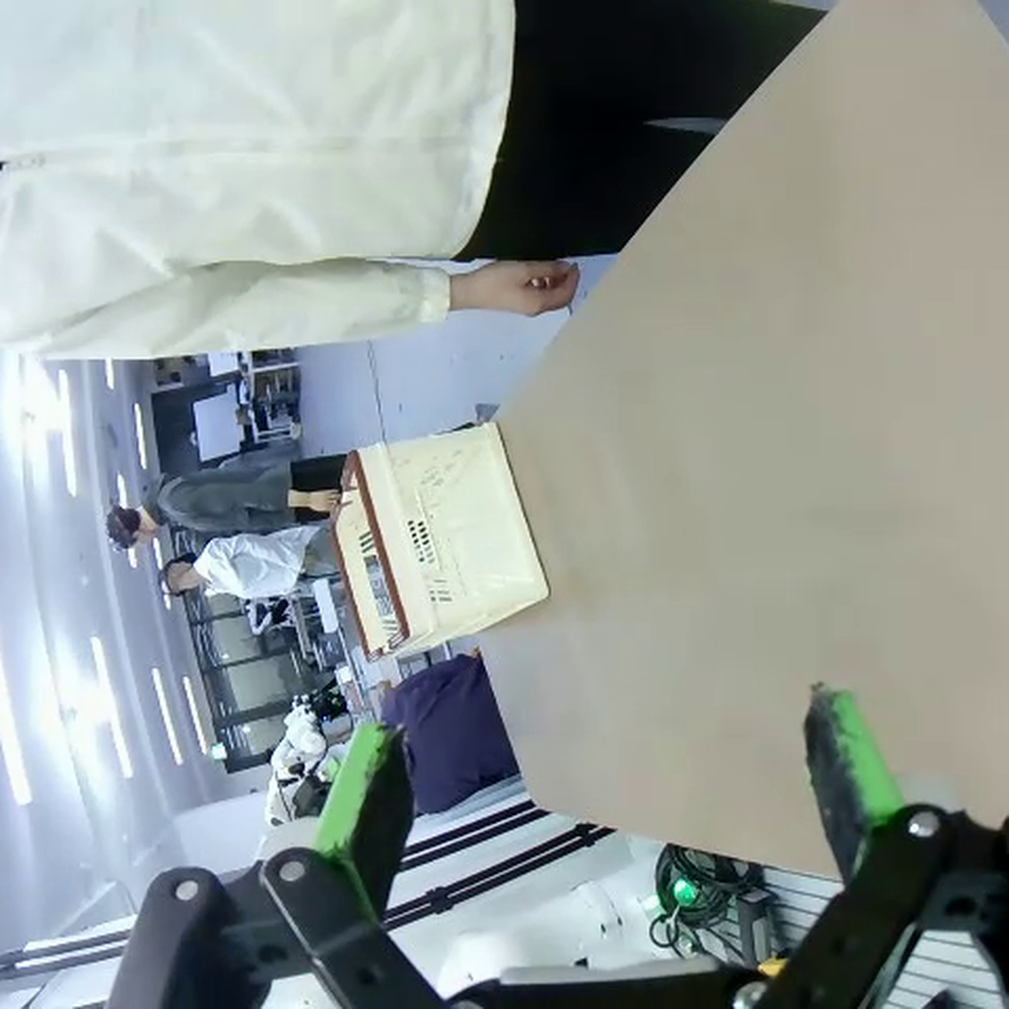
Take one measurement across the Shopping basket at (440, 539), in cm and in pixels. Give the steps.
Actual span ≈ 26.2 cm
Edge pixels: (403, 442), (462, 633)
Apparent span = √((462 - 403)² + (633 - 442)²) = 200 px
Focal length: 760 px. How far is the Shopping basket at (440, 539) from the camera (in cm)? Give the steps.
Distance from the camera = focal length · actual span / apparent span = 760 · 26.2 / 200 = 99.6 cm
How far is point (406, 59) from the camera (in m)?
0.59
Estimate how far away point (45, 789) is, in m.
2.90
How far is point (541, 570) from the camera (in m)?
1.01
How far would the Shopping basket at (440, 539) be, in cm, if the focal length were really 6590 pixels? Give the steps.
Distance from the camera = focal length · actual span / apparent span = 6590 · 26.2 / 200 = 863.3 cm
